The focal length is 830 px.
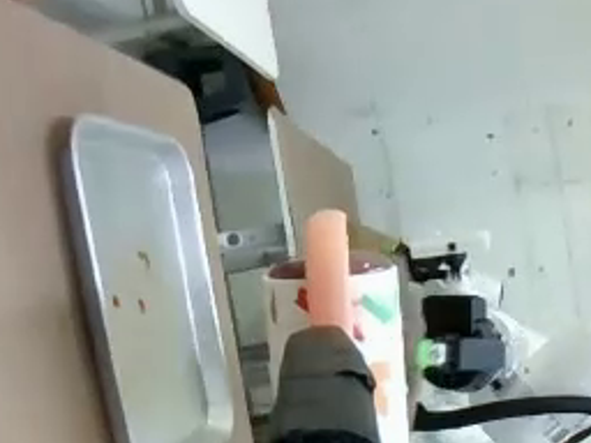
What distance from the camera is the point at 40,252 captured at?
67.1 cm

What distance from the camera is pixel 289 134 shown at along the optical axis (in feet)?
7.316

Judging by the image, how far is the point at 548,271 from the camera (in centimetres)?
374.7

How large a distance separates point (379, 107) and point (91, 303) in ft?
10.937

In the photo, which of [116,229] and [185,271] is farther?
[185,271]

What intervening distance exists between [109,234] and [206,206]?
0.318 m

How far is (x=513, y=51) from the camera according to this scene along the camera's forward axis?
12.593ft

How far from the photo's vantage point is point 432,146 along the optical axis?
12.754 feet

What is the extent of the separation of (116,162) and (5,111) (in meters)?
0.211

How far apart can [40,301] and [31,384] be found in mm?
74

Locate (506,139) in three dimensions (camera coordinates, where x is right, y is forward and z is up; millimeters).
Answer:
(978, 3820, 403)

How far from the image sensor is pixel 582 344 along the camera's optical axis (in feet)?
2.746

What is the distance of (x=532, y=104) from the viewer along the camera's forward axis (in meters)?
3.806

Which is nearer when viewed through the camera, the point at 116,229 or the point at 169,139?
the point at 116,229

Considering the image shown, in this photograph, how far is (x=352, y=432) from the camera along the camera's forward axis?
124mm

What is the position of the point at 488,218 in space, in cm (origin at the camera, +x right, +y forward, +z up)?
(89.2, 381.6, 3.0)

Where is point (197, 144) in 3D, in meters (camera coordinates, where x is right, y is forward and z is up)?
(-0.134, 1.137, 0.108)

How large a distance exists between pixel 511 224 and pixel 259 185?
1198 millimetres

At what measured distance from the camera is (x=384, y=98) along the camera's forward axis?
12.955 ft

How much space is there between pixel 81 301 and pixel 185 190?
297 millimetres
